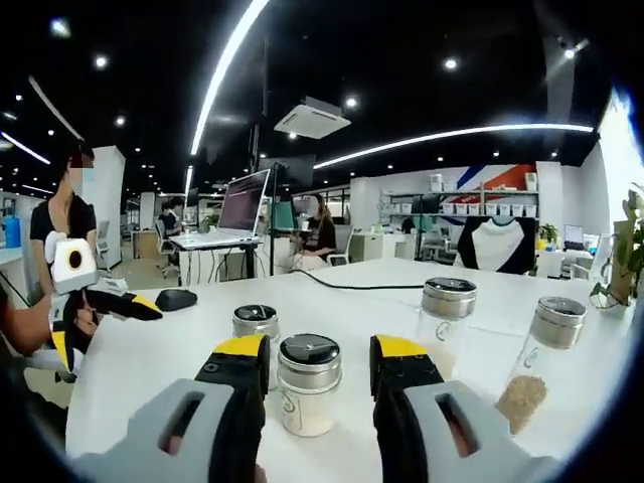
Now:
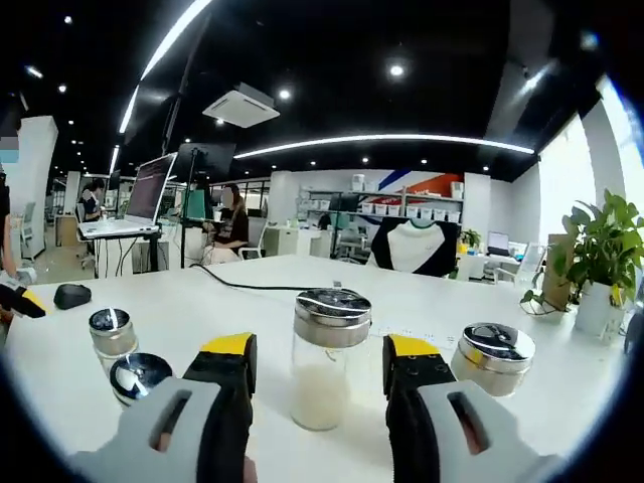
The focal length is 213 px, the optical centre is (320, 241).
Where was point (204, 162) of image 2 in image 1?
[286, 175]
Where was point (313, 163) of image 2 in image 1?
[390, 167]
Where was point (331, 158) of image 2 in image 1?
[407, 160]
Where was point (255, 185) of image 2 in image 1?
[335, 193]
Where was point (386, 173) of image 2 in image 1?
[462, 170]
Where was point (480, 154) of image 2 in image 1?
[547, 139]
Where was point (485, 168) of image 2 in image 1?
[553, 154]
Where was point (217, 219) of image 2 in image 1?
[305, 229]
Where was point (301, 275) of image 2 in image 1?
[397, 275]
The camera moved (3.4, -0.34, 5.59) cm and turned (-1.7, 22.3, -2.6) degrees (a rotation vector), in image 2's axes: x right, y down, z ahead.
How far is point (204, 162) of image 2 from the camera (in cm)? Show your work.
Match in image 1: (286, 175)
Lens distortion: too large to triangulate
Depth by eye ≈ 158.6 cm
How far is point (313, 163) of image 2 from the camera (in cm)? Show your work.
Match in image 1: (390, 167)
Lens distortion: too large to triangulate
Depth by eye ≈ 549.6 cm
